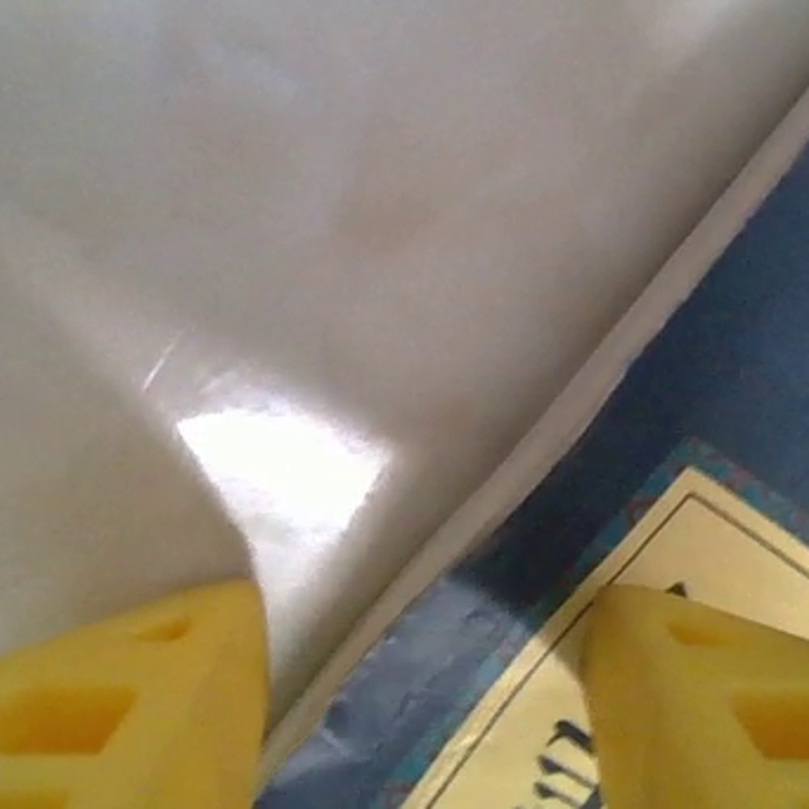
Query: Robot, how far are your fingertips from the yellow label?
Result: Around 2.2 cm.
